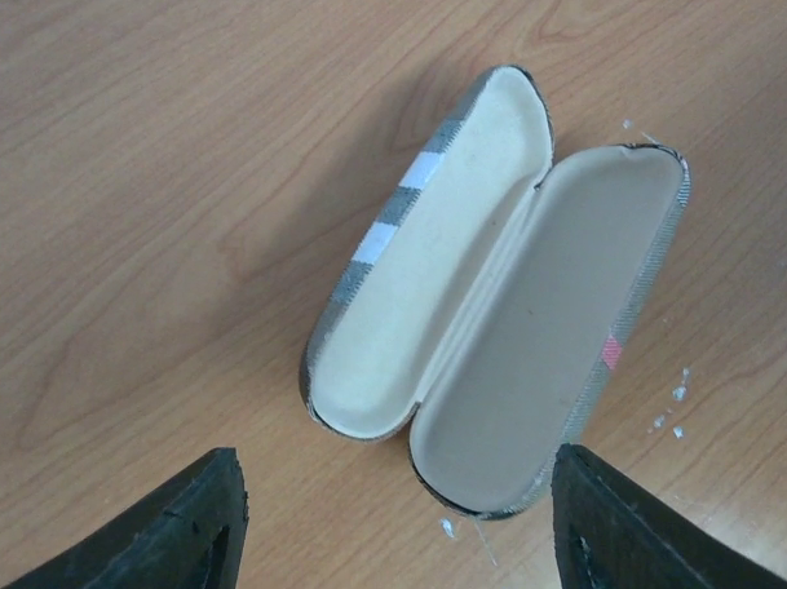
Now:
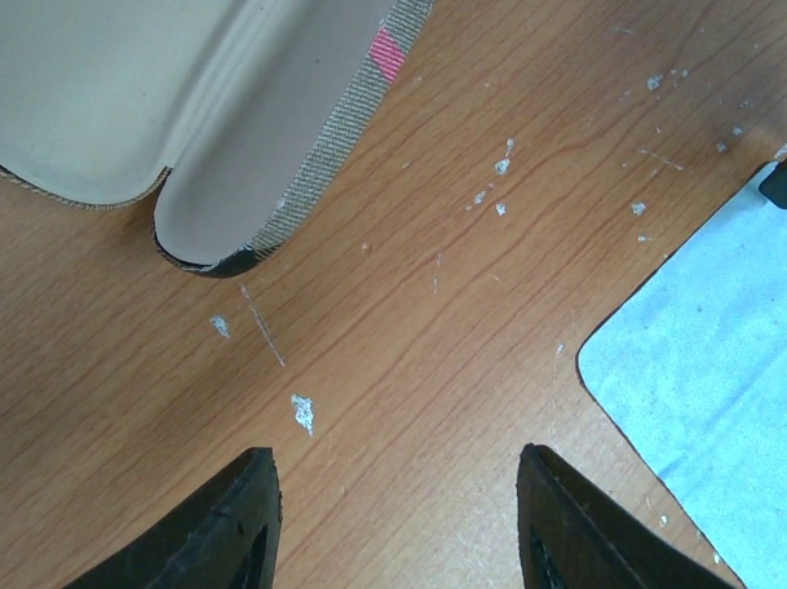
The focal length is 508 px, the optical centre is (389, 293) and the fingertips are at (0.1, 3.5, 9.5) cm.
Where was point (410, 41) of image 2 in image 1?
[627, 337]
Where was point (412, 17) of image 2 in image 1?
[630, 320]
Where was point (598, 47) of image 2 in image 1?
[766, 281]
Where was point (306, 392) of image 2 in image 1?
out of view
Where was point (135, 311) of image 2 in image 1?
[384, 511]
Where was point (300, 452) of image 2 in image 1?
out of view
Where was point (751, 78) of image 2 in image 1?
out of view
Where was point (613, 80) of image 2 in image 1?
[780, 312]
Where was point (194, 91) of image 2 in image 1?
[439, 340]
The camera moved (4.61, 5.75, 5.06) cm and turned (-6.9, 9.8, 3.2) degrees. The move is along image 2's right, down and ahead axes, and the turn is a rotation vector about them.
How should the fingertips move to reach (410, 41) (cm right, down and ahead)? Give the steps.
In image 1: (627, 337)
Lens distortion: small
Without the rotation = (627, 337) rotated by (6.9, -9.8, -3.2) degrees = (528, 265)
Disparity in y = 265 − 41 = 224 px
Pixels from centre = 265 − 293 = -28 px
Depth = (focal length × move down − pixels from centre × move ahead) / disparity = (508 × 5.75 − (-28) × 5.06) / 224 = (2921 − (-141.68)) / 224 = 3062.68 / 224 = 13.7 cm
Right of the camera = (x − centre x) × depth / focal length = (410 − 389) × 13.7 / 508 = 0.6 cm
Down from the camera = (y − centre y) × depth / focal length = (41 − 293) × 13.7 / 508 = -6.8 cm
From the fingertips = (right, down, depth) − fingertips = (0.6, -6.8, 13.7) − (0.1, 3.5, 9.5) = (0.5, -10.3, 4.2) cm
If I closed now, would that point be between the fingertips? no
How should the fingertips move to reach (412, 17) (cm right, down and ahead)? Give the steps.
In image 1: (630, 320)
Lens distortion: small
Without the rotation = (630, 320) rotated by (6.9, -9.8, -3.2) degrees = (530, 248)
Disparity in y = 248 − 17 = 231 px
Pixels from centre = 248 − 293 = -45 px
Depth = (focal length × move down − pixels from centre × move ahead) / disparity = (508 × 5.75 − (-45) × 5.06) / 231 = (2921 − (-227.7)) / 231 = 3148.7 / 231 = 13.6 cm
Right of the camera = (x − centre x) × depth / focal length = (412 − 389) × 13.6 / 508 = 0.6 cm
Down from the camera = (y − centre y) × depth / focal length = (17 − 293) × 13.6 / 508 = -7.4 cm
From the fingertips = (right, down, depth) − fingertips = (0.6, -7.4, 13.6) − (0.1, 3.5, 9.5) = (0.5, -10.9, 4.1) cm
If I closed now, would that point be between the fingertips? no
